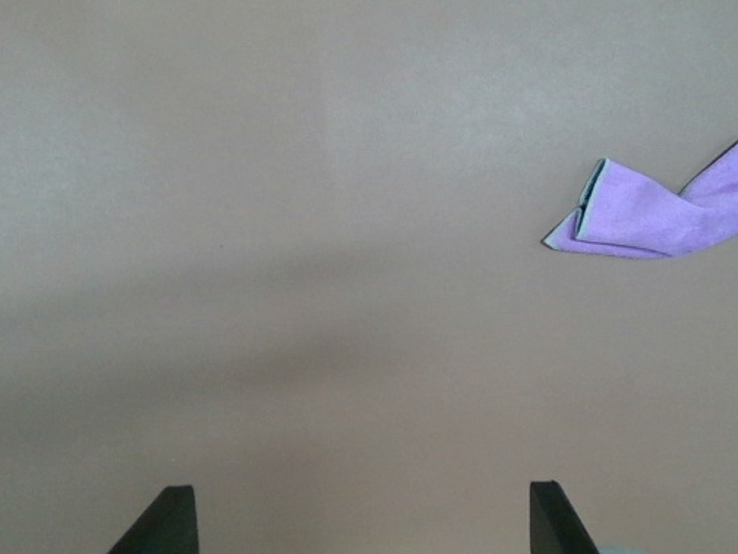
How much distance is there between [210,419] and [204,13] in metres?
0.437

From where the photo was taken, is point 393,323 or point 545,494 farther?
point 393,323

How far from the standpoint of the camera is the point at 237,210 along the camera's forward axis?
615 millimetres

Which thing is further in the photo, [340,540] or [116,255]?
[340,540]

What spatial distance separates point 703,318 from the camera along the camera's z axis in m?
0.601

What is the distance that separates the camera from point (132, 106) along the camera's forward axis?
605 mm

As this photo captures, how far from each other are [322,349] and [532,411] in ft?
0.812

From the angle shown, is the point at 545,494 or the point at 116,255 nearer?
the point at 545,494

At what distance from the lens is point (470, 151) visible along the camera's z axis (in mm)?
588

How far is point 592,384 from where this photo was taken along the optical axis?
24.51 inches

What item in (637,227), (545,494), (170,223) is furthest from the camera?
(170,223)

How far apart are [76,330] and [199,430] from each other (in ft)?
0.579

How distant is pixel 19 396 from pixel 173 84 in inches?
15.65

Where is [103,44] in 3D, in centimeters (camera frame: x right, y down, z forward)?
(-27.2, -23.8, 59.7)

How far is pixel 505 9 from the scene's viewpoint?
0.561 m

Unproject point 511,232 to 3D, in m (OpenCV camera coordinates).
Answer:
(0.153, -0.048, 0.599)

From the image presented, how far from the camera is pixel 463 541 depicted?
66.8 cm

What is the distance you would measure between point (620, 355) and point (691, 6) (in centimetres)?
36.7

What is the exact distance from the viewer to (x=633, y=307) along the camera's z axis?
60.4cm

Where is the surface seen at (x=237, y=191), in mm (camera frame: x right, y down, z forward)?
(-138, -91, 612)

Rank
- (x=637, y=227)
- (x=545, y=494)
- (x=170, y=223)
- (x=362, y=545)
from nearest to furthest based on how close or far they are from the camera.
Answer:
(x=545, y=494) → (x=637, y=227) → (x=170, y=223) → (x=362, y=545)

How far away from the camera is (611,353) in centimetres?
61.5

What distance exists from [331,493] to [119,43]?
54.2cm
